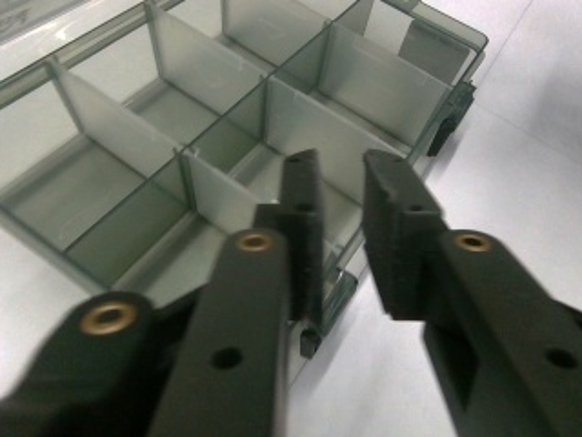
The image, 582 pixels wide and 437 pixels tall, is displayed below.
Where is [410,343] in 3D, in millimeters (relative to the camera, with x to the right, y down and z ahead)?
(47, 49, 153)

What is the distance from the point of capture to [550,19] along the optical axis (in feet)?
0.929

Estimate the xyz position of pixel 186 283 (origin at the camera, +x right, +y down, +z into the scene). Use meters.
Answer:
(-0.040, 0.025, 0.155)

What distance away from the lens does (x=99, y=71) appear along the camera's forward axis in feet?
0.663

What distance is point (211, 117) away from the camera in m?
0.196

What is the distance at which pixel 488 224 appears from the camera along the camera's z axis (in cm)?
18.5

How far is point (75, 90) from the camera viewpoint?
15.2cm

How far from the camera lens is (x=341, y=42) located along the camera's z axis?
182mm

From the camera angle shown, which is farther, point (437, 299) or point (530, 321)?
point (437, 299)

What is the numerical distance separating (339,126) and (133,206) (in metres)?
0.079

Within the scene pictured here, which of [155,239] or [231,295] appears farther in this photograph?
[155,239]

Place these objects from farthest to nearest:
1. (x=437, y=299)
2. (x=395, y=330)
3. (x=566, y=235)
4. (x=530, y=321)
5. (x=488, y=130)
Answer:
(x=488, y=130) > (x=566, y=235) > (x=395, y=330) > (x=437, y=299) > (x=530, y=321)

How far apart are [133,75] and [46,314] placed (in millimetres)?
122

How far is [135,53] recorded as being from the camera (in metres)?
0.211

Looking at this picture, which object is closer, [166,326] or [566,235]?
[166,326]

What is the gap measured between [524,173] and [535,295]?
171 mm

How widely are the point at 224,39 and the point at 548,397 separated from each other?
0.751 feet

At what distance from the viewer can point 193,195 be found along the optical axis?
0.509 feet

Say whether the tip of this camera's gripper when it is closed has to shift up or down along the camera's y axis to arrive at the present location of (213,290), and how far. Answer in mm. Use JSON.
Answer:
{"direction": "down", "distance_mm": 16}

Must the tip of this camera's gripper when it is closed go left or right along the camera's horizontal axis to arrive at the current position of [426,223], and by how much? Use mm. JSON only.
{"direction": "right", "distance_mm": 17}

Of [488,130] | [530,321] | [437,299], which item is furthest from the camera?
[488,130]

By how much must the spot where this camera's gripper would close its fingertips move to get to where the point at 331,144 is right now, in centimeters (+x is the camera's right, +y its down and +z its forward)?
(0.6, -2.6, 5.5)

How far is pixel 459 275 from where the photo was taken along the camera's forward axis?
66mm

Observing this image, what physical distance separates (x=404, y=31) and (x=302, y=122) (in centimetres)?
9.4

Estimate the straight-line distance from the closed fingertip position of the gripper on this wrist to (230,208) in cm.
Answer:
4.9

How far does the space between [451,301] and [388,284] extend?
0.075 feet

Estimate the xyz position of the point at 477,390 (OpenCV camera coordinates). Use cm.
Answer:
(2.9, 2.7, 5.9)
